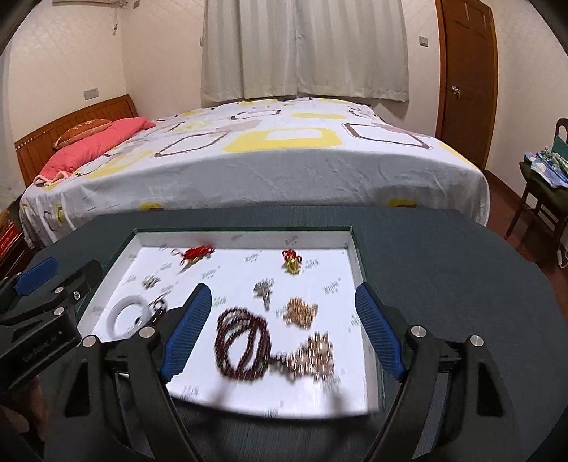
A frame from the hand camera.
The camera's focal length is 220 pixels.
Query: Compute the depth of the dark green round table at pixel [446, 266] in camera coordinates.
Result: 25.2 cm
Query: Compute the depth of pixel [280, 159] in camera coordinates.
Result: 41.5 cm
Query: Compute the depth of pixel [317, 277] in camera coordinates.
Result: 25.3 cm
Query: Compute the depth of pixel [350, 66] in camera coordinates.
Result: 127.2 cm
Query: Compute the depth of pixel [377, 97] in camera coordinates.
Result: 140.8 cm
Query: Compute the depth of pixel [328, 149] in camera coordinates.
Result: 40.1 cm
